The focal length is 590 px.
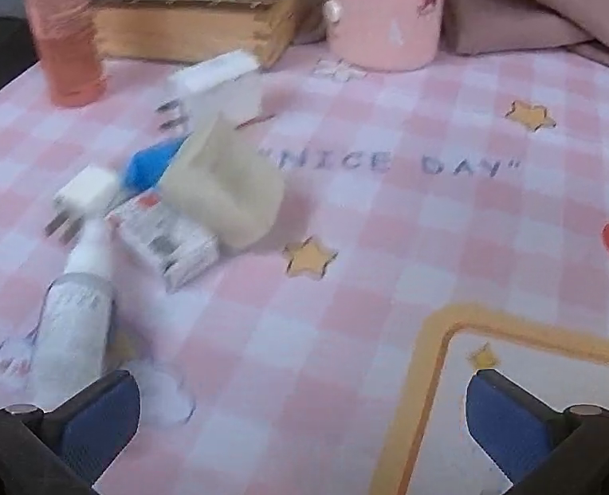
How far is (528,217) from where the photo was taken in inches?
12.29

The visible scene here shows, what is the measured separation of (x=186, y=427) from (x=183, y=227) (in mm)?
100

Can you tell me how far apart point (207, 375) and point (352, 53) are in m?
0.27

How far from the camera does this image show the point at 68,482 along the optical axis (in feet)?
0.23

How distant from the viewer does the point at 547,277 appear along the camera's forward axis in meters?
0.28

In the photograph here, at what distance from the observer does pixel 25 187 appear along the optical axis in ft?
1.09

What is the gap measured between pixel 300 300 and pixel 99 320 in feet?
0.30

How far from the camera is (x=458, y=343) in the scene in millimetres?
255

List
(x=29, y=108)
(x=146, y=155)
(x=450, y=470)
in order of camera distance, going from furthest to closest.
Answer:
(x=29, y=108) > (x=146, y=155) > (x=450, y=470)

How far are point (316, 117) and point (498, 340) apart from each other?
191 mm

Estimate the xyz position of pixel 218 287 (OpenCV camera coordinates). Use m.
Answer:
(-0.041, 0.019, 0.278)

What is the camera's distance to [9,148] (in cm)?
36.2

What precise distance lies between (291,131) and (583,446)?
1.017 feet

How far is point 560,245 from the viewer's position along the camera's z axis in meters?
0.30

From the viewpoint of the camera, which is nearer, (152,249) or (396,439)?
(396,439)

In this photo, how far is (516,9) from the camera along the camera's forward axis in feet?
1.45

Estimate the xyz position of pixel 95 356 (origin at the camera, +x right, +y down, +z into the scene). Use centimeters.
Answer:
(-8.1, 4.3, 21.9)

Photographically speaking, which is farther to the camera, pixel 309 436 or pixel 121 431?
pixel 309 436

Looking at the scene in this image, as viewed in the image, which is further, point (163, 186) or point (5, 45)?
point (5, 45)

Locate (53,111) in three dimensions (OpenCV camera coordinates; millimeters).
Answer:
(-178, -96, 391)

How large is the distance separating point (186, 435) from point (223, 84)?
20.5 centimetres

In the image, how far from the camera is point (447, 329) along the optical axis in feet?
0.85

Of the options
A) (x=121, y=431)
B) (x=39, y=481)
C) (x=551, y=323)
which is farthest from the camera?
(x=551, y=323)
